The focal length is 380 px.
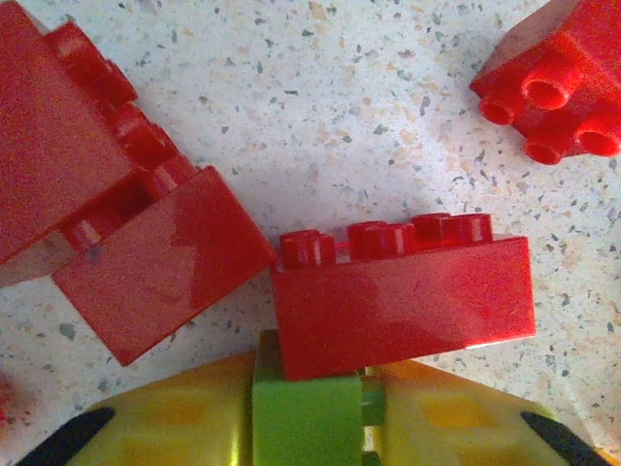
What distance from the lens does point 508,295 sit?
0.069 m

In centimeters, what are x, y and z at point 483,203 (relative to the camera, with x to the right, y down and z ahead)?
(4.7, -0.8, 10.1)

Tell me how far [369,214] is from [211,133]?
4.4 centimetres

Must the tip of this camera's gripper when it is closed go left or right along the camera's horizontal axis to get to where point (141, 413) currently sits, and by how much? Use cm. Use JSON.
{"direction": "left", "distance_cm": 2.9}

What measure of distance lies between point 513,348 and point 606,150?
5.6 centimetres

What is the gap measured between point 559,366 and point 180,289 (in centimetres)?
10.7

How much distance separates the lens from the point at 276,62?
92 millimetres

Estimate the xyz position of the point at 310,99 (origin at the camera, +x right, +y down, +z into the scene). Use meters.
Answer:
(0.000, -0.033, 0.094)

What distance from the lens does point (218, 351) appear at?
0.310 feet

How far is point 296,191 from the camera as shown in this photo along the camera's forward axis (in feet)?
0.310

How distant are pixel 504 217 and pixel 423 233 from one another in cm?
3.6

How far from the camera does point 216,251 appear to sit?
62 millimetres

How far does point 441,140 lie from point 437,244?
0.038m

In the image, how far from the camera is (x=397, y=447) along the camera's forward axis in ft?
0.200

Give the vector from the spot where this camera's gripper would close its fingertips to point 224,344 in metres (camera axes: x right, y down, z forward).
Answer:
(-0.023, -0.006, 0.001)

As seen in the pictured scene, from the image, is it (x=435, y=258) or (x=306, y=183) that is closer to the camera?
(x=435, y=258)

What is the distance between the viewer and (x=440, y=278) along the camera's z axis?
6.7 cm

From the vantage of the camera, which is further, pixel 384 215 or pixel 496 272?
pixel 384 215

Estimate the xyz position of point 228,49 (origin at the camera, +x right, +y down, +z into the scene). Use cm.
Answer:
(-2.0, -4.4, 9.1)

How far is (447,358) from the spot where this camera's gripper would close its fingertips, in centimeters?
3.7

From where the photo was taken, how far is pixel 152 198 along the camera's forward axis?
65mm

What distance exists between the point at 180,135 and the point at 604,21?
0.089 meters

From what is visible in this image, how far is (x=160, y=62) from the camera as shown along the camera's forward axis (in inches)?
3.50
